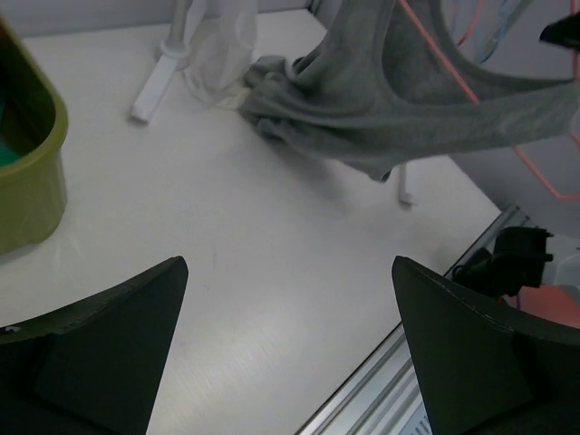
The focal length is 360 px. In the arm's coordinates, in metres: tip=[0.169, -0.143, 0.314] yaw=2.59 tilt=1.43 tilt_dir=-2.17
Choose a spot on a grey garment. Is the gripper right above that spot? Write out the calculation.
Grey garment: at (372, 101)
Spot straight below the gripper: (199, 370)
Error right in the picture: about 0.163 m
Error up in the picture: about 0.322 m
Picture right, in the arm's axes = (cos(yaw), sin(yaw)) = (cos(2.59), sin(2.59)) = (-0.852, 0.524)
Picture up, in the arm's axes = (-sin(yaw), cos(yaw)) = (-0.524, -0.852)
Move = error right * picture right + error up * picture up = 0.163 * (-0.852, 0.524) + 0.322 * (-0.524, -0.852) = (-0.308, -0.189) m
New position = tip + move = (0.169, -0.143) + (-0.308, -0.189) = (-0.139, -0.332) m
Distance to move = sqrt((-0.308)^2 + (-0.189)^2) = 0.361 m
Lined up (within 0.02 m)? 0.361 >= 0.02, so no
